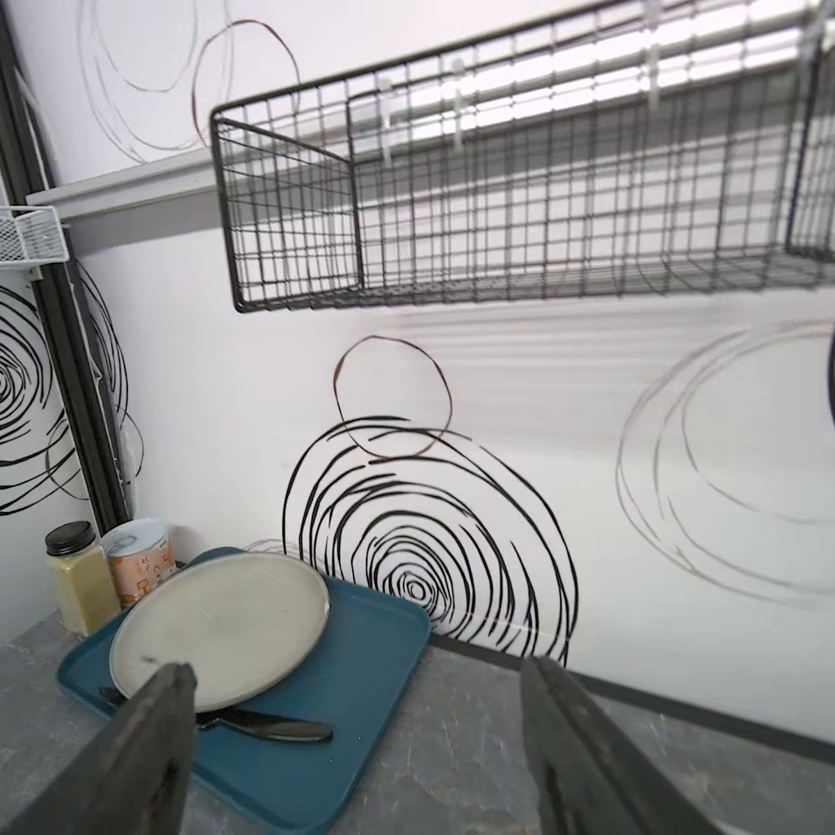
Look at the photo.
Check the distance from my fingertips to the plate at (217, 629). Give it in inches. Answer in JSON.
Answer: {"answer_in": 16.4}
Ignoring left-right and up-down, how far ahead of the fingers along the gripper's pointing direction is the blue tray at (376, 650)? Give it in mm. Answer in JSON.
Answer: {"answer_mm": 230}
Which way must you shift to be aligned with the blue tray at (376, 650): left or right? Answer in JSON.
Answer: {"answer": "right"}
